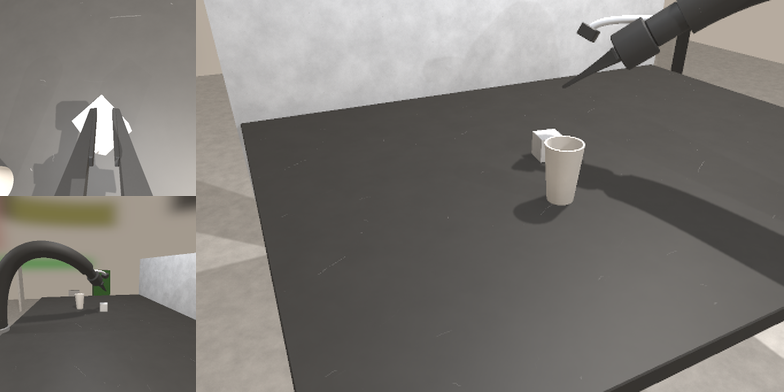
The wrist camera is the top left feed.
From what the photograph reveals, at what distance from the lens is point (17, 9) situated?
1.351 ft

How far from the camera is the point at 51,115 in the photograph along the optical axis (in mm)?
273

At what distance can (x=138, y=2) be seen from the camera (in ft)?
1.02

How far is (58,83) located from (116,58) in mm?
113

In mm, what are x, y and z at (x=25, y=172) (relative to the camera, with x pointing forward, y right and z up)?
(249, -107, -109)

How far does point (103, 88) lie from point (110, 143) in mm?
98

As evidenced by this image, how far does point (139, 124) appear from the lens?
0.23m

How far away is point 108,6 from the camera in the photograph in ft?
1.08

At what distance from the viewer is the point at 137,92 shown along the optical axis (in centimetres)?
24.6

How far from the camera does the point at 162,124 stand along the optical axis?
0.22 meters

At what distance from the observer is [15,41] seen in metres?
0.37

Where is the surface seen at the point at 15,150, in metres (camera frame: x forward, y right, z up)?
(0.267, -0.130, -0.083)

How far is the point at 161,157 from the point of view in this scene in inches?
8.15

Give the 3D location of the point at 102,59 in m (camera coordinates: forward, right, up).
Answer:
(0.285, 0.009, 0.068)
